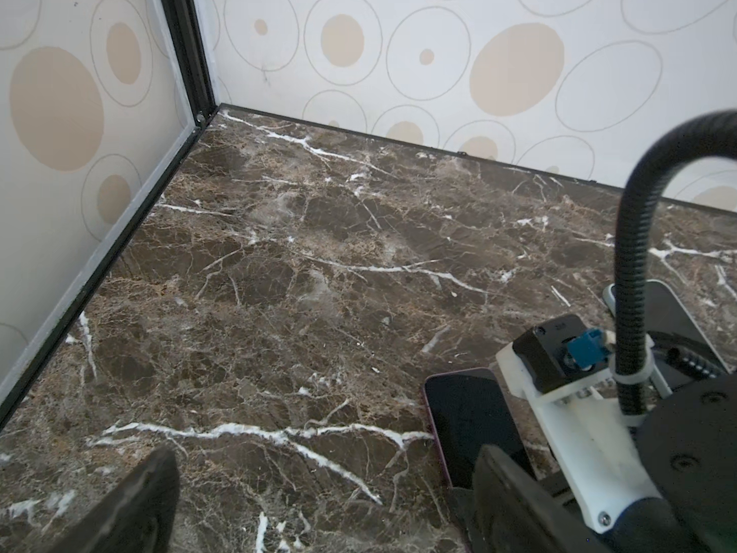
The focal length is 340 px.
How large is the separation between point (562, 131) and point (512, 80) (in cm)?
10.5

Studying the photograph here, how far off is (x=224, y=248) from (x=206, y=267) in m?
0.03

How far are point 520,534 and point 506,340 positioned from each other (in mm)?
301

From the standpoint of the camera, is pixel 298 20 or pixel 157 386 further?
pixel 298 20

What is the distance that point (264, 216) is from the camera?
39.4cm

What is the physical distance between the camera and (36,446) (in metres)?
0.24

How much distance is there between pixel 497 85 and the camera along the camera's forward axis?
0.47 m

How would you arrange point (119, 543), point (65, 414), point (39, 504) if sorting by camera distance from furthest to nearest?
point (65, 414), point (39, 504), point (119, 543)

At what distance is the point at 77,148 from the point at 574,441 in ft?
1.56

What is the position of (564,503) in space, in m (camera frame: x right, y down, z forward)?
(0.100, 0.110, 0.193)

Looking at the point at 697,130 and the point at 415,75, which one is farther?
the point at 415,75

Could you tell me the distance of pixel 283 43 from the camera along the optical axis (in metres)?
0.45

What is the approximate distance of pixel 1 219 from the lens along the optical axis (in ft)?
0.85

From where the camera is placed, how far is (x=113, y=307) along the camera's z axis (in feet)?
1.00

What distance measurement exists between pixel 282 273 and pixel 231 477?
182mm

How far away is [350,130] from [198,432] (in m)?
0.44

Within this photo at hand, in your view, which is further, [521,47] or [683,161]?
[521,47]

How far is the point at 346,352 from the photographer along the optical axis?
1.069 feet

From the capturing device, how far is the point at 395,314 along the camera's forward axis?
1.166ft

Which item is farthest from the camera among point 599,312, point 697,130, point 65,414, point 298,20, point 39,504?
point 298,20

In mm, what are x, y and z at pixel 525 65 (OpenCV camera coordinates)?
(189, -245, 449)

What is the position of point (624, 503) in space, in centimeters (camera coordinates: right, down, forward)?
(11.0, 9.3, 16.6)

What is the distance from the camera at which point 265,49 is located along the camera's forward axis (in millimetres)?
458
